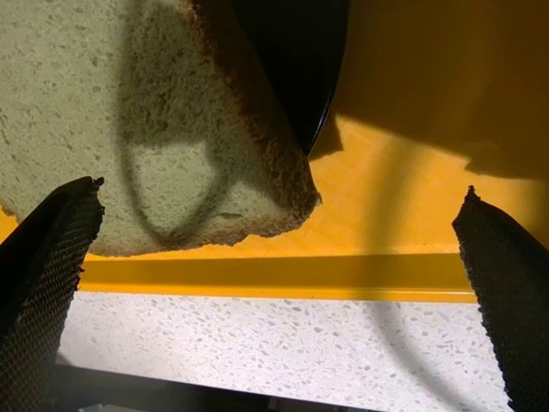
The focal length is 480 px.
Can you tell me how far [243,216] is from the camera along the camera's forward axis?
0.453 feet

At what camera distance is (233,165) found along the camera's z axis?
13.0cm

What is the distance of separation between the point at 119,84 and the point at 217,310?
147 mm

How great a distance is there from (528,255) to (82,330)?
0.301m

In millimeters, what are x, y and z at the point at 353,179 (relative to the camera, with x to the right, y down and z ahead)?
(26, -9, 165)

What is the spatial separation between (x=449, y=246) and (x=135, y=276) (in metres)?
0.147

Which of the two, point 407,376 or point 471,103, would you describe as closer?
point 471,103

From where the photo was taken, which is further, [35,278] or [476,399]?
[476,399]

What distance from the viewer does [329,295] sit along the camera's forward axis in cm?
18.4

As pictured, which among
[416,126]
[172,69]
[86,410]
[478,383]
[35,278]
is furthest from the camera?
[86,410]

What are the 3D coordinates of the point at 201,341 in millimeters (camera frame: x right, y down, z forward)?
(-43, 80, 273)

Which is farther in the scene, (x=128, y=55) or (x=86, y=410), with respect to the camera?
(x=86, y=410)

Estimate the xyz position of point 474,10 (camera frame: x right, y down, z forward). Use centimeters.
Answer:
(4.9, -4.8, 12.3)

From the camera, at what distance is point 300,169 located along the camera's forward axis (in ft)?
0.435

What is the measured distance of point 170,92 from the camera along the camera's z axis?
125 millimetres

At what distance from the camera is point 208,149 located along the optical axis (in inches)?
5.12

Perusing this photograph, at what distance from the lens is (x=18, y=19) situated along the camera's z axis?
13.3 cm

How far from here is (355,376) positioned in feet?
0.787

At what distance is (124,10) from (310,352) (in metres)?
0.183

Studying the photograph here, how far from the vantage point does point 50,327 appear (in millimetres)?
91

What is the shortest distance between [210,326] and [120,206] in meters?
0.120

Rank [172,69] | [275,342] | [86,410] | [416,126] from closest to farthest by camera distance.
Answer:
[172,69] → [416,126] → [275,342] → [86,410]

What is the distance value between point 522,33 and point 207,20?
77 millimetres
